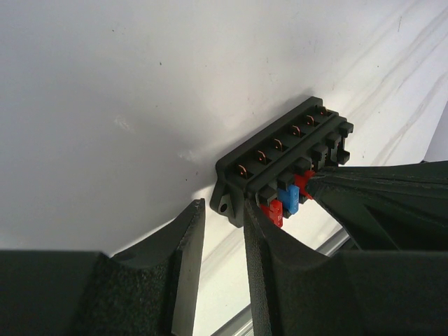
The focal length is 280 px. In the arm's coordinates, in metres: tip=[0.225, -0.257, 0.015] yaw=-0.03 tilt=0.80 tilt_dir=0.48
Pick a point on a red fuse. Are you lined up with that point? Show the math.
Red fuse: pixel (274, 211)
Going straight down, the gripper lands at: (213, 202)
Gap right in the image ~ 0.010 m
Gap up in the image ~ 0.007 m, after correcting for the viewing angle (in raw pixels, the point is below the landing spot)
Image right, in the arm's axes = (cos(yaw), sin(yaw)) = (cos(-0.03), sin(-0.03)) = (1.000, -0.030)
Image up, in the arm's axes = (-sin(yaw), cos(yaw)) = (0.030, 1.000)
Move = gap right * image right + gap up * image up = 0.010 * (1.000, -0.030) + 0.007 * (0.030, 1.000) = (0.010, 0.007) m
Goal = tip + move = (0.225, -0.257) + (0.010, 0.007) = (0.235, -0.250) m
Length of the move = sqrt(0.010**2 + 0.007**2) = 0.012 m
Lined up (within 0.02 m)? 0.012 < 0.02, so yes
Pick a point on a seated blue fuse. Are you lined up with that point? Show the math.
Seated blue fuse: pixel (288, 197)
Going straight down, the gripper lands at: (213, 202)
Gap right in the image ~ 0.023 m
Gap up in the image ~ 0.008 m
Image right, in the arm's axes = (cos(yaw), sin(yaw)) = (cos(-0.03), sin(-0.03)) = (1.000, -0.030)
Image up, in the arm's axes = (-sin(yaw), cos(yaw)) = (0.030, 1.000)
Move = gap right * image right + gap up * image up = 0.023 * (1.000, -0.030) + 0.008 * (0.030, 1.000) = (0.023, 0.007) m
Goal = tip + move = (0.225, -0.257) + (0.023, 0.007) = (0.248, -0.250) m
Length of the move = sqrt(0.023**2 + 0.007**2) = 0.024 m
Lined up (within 0.02 m)? 0.024 >= 0.02, so no
